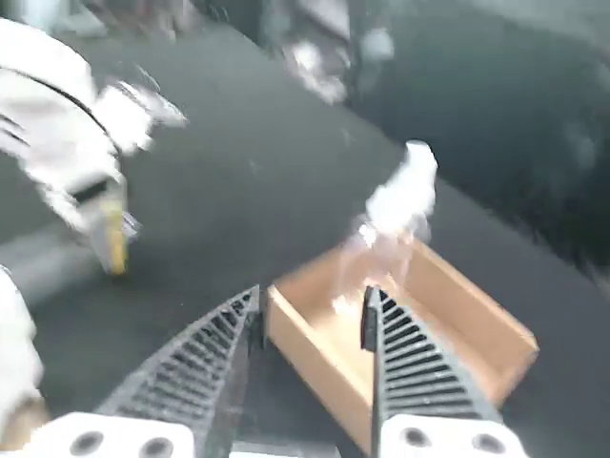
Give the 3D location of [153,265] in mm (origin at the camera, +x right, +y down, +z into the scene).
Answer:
(-129, 36, 384)

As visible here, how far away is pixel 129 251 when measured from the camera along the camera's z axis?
15.37 inches

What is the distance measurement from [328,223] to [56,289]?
0.256 meters

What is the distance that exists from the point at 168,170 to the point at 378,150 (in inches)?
10.63

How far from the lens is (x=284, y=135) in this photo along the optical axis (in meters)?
0.560

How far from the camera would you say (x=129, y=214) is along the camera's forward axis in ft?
1.383

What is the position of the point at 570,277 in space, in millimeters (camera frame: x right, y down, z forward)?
(289, 55, 461)

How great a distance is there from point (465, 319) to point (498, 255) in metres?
0.131

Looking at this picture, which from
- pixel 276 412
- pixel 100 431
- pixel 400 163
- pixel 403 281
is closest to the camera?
pixel 100 431

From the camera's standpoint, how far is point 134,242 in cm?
39.8

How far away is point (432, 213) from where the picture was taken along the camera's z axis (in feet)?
1.636

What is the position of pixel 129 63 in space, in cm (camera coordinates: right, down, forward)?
(-24.6, -23.5, 63.0)

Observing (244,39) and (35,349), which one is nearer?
(35,349)

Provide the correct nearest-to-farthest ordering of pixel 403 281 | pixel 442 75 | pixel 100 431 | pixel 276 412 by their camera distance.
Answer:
pixel 100 431, pixel 276 412, pixel 403 281, pixel 442 75

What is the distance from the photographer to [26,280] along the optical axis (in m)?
0.354

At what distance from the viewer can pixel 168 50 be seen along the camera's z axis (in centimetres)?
67.9

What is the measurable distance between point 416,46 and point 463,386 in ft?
2.401

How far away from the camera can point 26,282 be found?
35.2 cm

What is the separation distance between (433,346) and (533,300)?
0.391 m

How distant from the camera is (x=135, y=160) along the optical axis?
1.567 feet

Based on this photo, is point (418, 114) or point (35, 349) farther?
point (418, 114)

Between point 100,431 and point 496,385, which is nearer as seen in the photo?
point 100,431

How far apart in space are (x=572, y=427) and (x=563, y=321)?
110 mm
